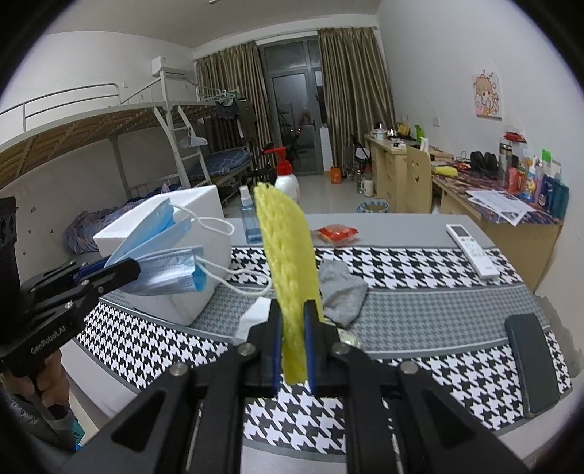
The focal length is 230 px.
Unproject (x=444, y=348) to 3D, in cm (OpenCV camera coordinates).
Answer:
(18.9, 12.5, 21.1)

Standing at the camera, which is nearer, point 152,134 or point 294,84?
point 152,134

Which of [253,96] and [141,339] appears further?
[253,96]

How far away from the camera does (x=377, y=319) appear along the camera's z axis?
27.6cm

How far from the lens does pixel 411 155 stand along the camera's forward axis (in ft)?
3.410

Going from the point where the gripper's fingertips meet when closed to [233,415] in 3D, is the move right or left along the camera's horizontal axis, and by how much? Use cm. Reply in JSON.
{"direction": "left", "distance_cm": 1.8}

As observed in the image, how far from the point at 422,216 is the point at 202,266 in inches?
21.38

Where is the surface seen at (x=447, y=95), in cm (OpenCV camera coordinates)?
(132.3, -131.0, 122.0)

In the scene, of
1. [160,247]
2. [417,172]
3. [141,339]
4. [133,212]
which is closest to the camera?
[160,247]

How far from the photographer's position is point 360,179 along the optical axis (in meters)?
2.894

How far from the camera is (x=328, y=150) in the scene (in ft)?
11.884

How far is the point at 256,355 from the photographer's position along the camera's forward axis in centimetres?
7.5

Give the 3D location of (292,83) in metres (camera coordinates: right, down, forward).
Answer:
(0.007, -2.897, 3.158)

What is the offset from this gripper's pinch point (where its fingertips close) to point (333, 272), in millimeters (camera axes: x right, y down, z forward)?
(65, 3, 225)

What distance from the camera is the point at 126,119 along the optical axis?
4.714 ft

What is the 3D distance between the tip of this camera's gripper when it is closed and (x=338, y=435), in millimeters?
153

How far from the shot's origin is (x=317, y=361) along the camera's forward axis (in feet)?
0.245

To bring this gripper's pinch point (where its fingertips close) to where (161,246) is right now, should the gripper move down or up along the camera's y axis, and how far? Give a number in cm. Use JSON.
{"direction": "up", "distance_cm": 3.8}

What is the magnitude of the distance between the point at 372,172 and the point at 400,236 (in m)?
2.608

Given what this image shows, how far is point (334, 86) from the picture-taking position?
9.600ft

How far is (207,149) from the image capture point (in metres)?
3.736

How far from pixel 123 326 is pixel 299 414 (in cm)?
34.2

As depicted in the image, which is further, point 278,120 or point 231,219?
point 278,120

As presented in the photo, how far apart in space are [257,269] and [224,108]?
9.746ft

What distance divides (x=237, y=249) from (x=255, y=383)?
444mm

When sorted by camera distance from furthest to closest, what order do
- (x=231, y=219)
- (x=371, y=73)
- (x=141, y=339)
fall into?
(x=371, y=73) → (x=231, y=219) → (x=141, y=339)

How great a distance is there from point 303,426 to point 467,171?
4.381 feet
